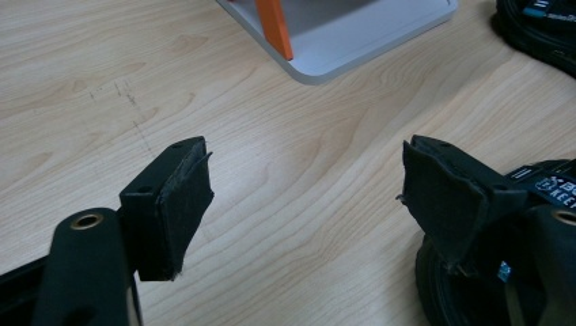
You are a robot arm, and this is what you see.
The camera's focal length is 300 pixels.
the white two-tier stand at <353, 34> distance from viewpoint = 12.2 inches
the surface at <468, 86> depth (from camera) = 11.8 inches
the surface at <400, 249> camera depth = 8.1 inches
foreground pick, the surface at <538, 266> vs the surface at <86, 184> = The surface at <538, 266>
viewer distance to the surface at <88, 144> = 8.8 inches
spatial distance the white two-tier stand at <353, 34> to the surface at <400, 249> = 8.7 inches
